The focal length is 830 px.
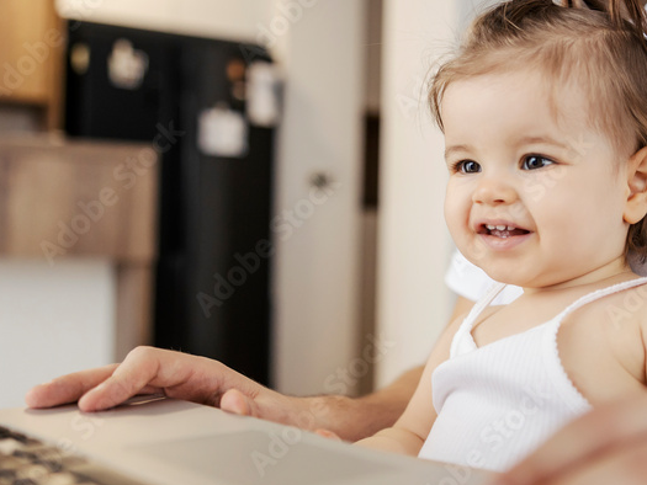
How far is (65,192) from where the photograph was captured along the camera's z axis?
2263 mm

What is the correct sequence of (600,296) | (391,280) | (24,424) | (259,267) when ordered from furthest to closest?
(259,267) > (391,280) > (600,296) > (24,424)

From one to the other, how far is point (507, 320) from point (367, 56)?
180 inches

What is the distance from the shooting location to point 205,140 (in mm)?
4366

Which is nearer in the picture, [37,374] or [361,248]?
[37,374]

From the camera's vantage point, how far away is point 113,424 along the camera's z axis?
667 mm

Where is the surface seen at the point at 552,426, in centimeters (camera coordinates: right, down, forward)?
(21, 16, 73)

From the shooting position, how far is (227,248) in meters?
4.46

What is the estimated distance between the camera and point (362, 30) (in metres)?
5.26

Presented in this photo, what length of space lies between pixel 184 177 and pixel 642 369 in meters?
3.79

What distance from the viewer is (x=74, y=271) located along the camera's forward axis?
2.26 metres

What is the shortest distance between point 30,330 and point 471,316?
148 centimetres

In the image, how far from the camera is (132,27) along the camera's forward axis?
451 cm

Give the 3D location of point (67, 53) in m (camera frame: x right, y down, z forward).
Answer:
(-1.33, -0.99, 4.46)

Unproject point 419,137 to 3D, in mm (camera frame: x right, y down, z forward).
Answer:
(415, -453, 3563)

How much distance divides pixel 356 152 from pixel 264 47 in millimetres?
895

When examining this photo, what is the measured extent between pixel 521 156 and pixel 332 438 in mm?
371

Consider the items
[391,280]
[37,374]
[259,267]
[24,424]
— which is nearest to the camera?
[24,424]

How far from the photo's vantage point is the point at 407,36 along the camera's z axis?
12.0 ft

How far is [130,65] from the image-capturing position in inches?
170

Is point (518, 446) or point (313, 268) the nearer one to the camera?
point (518, 446)

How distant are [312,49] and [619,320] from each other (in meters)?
4.49

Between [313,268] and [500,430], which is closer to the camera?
[500,430]
